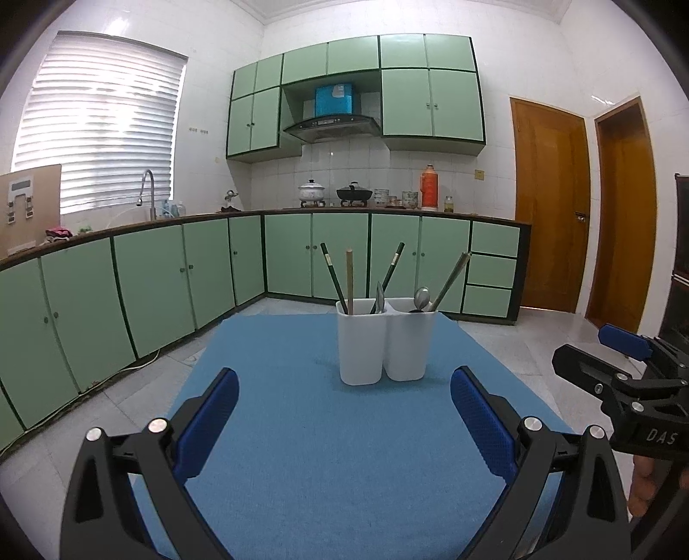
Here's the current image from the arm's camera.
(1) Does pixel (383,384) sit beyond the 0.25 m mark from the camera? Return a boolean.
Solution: True
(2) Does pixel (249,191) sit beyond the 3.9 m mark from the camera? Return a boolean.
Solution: False
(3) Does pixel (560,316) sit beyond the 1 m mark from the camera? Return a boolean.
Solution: True
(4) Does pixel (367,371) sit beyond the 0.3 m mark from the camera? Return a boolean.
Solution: True
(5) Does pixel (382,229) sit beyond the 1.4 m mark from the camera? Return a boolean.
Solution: True
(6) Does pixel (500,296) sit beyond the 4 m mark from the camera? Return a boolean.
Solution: False
